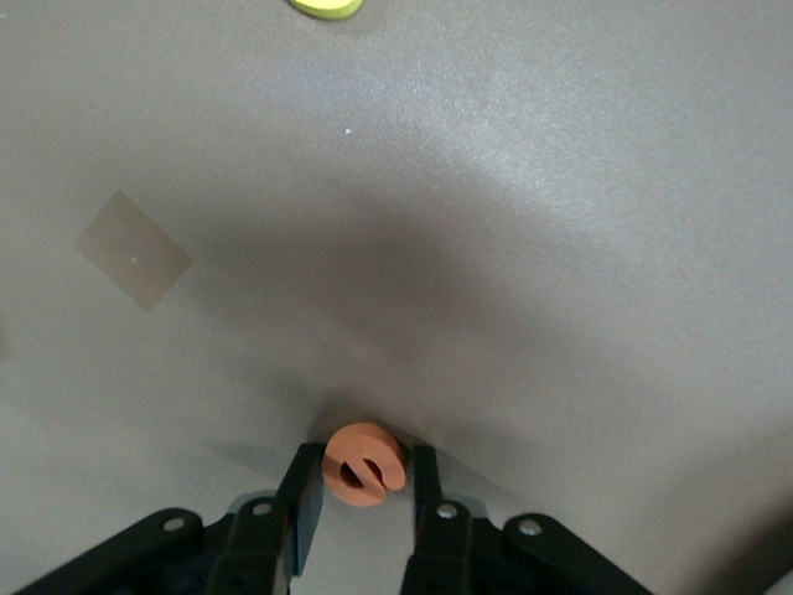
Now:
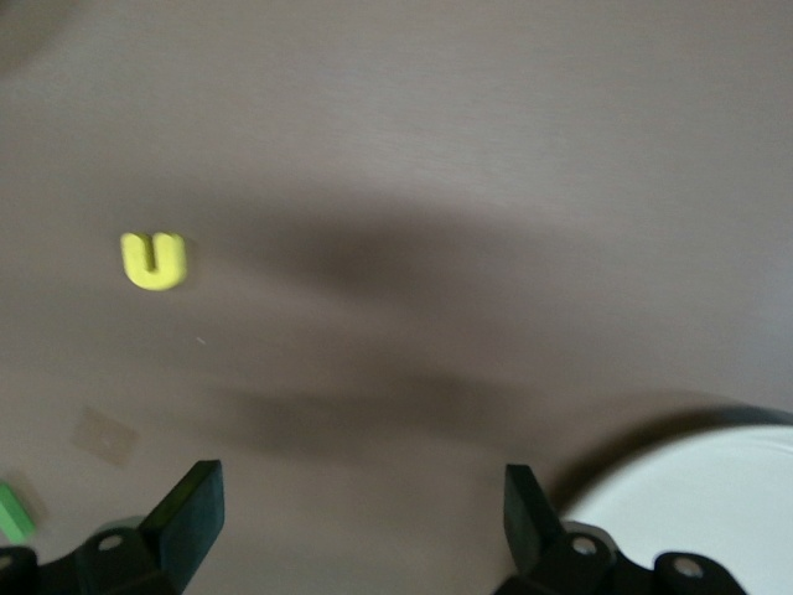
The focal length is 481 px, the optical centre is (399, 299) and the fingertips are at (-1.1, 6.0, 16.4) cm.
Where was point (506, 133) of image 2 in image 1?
out of view
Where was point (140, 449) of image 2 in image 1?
[185, 286]
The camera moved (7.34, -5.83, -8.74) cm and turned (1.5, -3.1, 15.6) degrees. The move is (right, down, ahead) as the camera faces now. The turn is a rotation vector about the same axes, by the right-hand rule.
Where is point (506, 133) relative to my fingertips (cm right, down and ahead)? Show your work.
In image 1: out of view, so can't triangulate
Estimated depth ≈ 20.0 cm
Right of the camera = (x - centre x) · depth / focal length = (506 - 399) · 20.0 / 481 = 4.4 cm
Down from the camera = (y - centre y) · depth / focal length = (133 - 299) · 20.0 / 481 = -6.9 cm
From the fingertips = (right, down, depth) - fingertips = (4.4, -6.9, 20.0) - (-1.1, 6.0, 16.4) = (5.5, -12.9, 3.6) cm
Between the fingers? no
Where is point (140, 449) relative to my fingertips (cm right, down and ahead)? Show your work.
In image 1: (185, 286)
Lens distortion: small
With the camera's turn undone = (185, 286) rotated by (-1.5, 3.1, -15.6) degrees = (221, 352)
Shift in y = 352 - 449 = -97 px
Pixels from centre = 352 - 299 = 53 px
Depth = (focal length · move down - pixels from centre · move ahead) / shift = (481 · (-5.83) - 53 · (-8.74)) / (-97) = (-2804.23 - (-463.22)) / (-97) = -2341.01 / (-97) = 24.1 cm
Right of the camera = (x - centre x) · depth / focal length = (140 - 399) · 24.1 / 481 = -13.0 cm
Down from the camera = (y - centre y) · depth / focal length = (449 - 299) · 24.1 / 481 = 7.5 cm
From the fingertips = (right, down, depth) - fingertips = (-13.0, 7.5, 24.1) - (-1.1, 6.0, 16.4) = (-11.9, 1.5, 7.7) cm
Between the fingers? no
